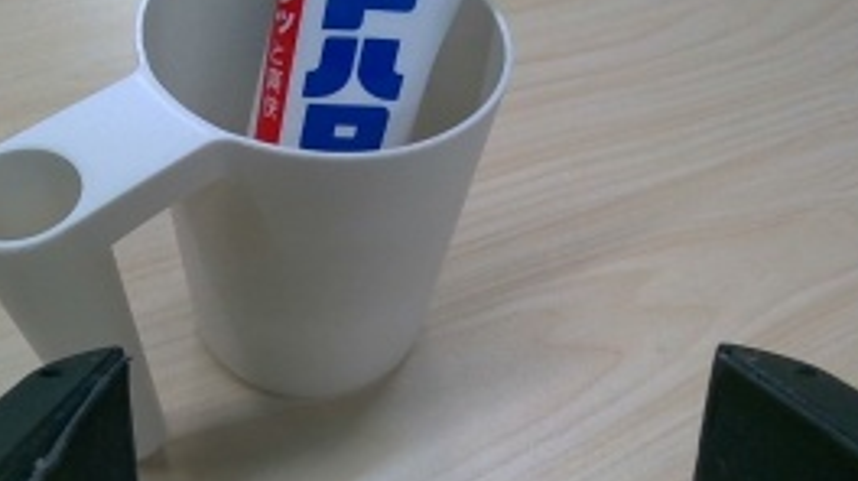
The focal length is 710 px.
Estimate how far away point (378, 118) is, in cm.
14.3
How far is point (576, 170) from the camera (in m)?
0.263
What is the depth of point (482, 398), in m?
0.209
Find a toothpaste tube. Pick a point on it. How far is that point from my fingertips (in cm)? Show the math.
Where the fingertips would meet: pixel (411, 378), depth: about 11.2 cm
Toothpaste tube: pixel (368, 1), depth: about 13.1 cm
Ahead = object depth - fingertip depth = 13.1 - 11.2 = 1.9 cm
Right of the fingertips: about -0.6 cm
Down from the fingertips: about -6.9 cm
Straight-line distance = sqrt(ahead^2 + right^2 + down^2) = sqrt(1.9^2 + (-0.6)^2 + (-6.9)^2) = 7.2 cm
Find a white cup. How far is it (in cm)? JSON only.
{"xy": [310, 229], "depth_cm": 13.6}
